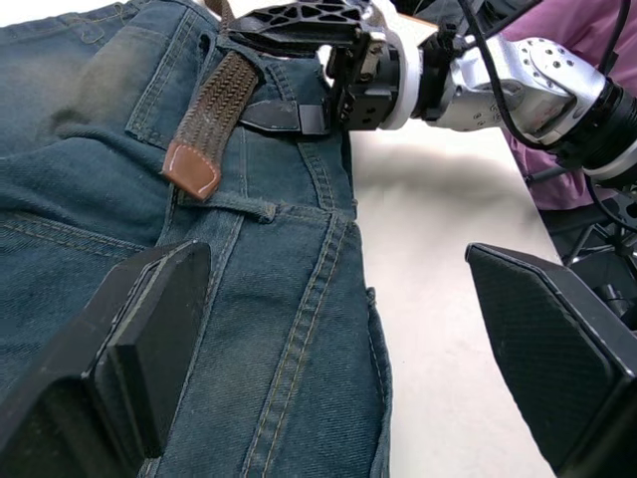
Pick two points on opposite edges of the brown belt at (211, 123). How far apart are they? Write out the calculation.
True size ≈ 3.0 cm
Edge pixels: (185, 113), (231, 131)
Size in the image = √((231 - 185)² + (131 - 113)²) = 49 px
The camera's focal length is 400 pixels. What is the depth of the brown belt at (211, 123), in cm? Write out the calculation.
Depth = focal length · true size / size in the image = 400 · 3.0 / 49 = 24.5 cm
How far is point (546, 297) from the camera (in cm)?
7.0
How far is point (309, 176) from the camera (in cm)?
26.2
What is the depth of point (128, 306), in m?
0.065
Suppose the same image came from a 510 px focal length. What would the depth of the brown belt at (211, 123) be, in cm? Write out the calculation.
Depth = focal length · true size / size in the image = 510 · 3.0 / 49 = 31.2 cm
